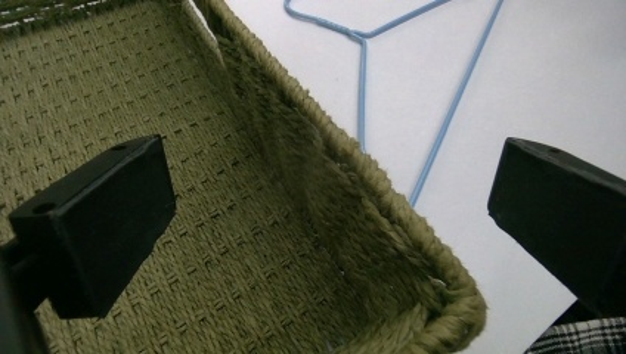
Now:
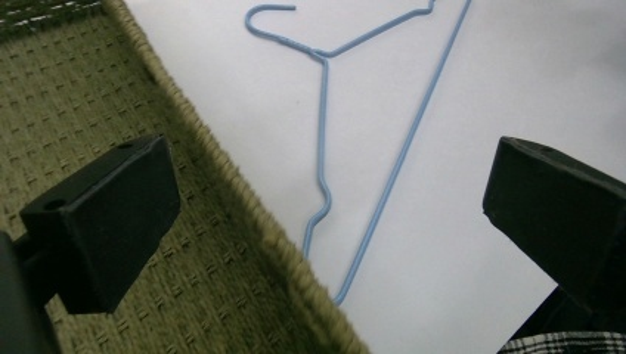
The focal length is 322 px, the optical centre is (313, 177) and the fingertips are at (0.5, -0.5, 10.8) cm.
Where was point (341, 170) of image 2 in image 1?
[380, 145]
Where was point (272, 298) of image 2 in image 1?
[316, 260]
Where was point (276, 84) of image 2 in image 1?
[316, 62]
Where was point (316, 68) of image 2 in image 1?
[355, 48]
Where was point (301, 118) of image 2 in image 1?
[341, 94]
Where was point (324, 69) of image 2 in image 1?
[363, 49]
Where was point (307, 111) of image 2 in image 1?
[347, 88]
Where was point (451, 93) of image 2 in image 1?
[491, 72]
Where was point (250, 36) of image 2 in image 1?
[289, 18]
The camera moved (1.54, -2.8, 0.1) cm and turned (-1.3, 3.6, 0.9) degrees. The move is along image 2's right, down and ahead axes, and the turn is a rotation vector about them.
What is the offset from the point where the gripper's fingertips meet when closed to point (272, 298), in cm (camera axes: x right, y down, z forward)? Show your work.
In image 1: (316, 260)
Lens distortion: small
With the camera's turn undone = (316, 260) rotated by (1.3, -3.6, -0.9) degrees = (297, 252)
Parallax in y = 252 - 298 = -46 px
Pixels from centre = 252 - 177 = 75 px
Depth = (focal length × move down - pixels from centre × move ahead) / parallax = (322 × (-2.8) - 75 × 0.1) / (-46) = (-901.6 - 7.5) / (-46) = -909.1 / (-46) = 19.8 cm
Right of the camera = (x - centre x) × depth / focal length = (272 - 313) × 19.8 / 322 = -2.5 cm
Down from the camera = (y - centre y) × depth / focal length = (298 - 177) × 19.8 / 322 = 7.4 cm
From the fingertips = (right, down, depth) - fingertips = (-2.5, 7.4, 19.8) - (0.5, -0.5, 10.8) = (-3.0, 7.9, 9.0) cm
Would the fingertips close on that exact spot? no
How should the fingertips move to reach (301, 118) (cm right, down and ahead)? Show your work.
In image 1: (341, 94)
Lens distortion: small
With the camera's turn undone = (341, 94) rotated by (1.3, -3.6, -0.9) degrees = (319, 86)
Parallax in y = 86 - 118 = -32 px
Pixels from centre = 86 - 177 = -91 px
Depth = (focal length × move down - pixels from centre × move ahead) / parallax = (322 × (-2.8) - (-91) × 0.1) / (-32) = (-901.6 - (-9.1)) / (-32) = -892.5 / (-32) = 27.9 cm
Right of the camera = (x - centre x) × depth / focal length = (301 - 313) × 27.9 / 322 = -1.0 cm
Down from the camera = (y - centre y) × depth / focal length = (118 - 177) × 27.9 / 322 = -5.1 cm
From the fingertips = (right, down, depth) - fingertips = (-1.0, -5.1, 27.9) - (0.5, -0.5, 10.8) = (-1.5, -4.6, 17.1) cm
Would the fingertips close on that exact spot? no
